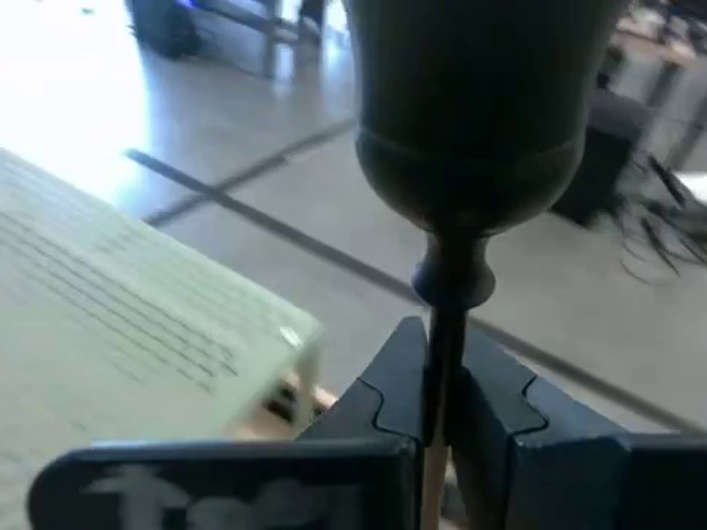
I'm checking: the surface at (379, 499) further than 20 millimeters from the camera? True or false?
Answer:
true
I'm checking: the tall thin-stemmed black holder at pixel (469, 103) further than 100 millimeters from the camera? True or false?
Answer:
false
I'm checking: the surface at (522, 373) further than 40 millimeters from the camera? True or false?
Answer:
true
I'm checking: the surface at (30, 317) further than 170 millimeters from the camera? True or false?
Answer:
true
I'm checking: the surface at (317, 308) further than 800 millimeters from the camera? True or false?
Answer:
true
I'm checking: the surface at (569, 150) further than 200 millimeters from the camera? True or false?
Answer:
false
